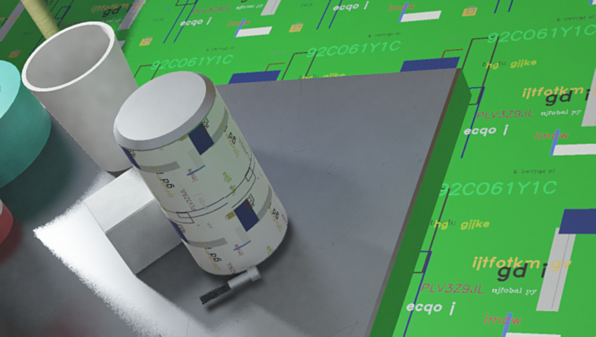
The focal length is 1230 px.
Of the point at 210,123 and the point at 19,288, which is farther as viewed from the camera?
the point at 19,288

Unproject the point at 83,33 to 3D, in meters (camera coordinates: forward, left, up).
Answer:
(0.889, 0.155, 0.098)

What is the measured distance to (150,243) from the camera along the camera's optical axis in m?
0.807

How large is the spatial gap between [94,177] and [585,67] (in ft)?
3.622

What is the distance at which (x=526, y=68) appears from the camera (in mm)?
1883

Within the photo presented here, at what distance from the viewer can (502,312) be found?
156.9cm

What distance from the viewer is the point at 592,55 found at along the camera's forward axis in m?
1.848

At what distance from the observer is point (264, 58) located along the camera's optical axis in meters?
2.165

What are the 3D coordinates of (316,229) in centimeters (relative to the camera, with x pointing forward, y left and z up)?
(77.9, -1.2, -3.9)

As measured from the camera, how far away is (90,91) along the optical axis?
33.24 inches

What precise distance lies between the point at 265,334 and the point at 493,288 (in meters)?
0.914

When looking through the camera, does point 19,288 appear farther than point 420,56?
No

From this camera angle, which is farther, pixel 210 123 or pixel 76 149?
pixel 76 149

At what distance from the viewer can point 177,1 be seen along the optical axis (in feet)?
7.922

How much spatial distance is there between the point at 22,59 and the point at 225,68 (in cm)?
52.1

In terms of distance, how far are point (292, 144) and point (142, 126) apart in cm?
16.1

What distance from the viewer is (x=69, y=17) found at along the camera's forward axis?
2533 millimetres

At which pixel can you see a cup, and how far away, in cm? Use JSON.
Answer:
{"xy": [88, 93], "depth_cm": 84.5}

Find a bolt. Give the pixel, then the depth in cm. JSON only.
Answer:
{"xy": [232, 284], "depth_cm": 76.3}
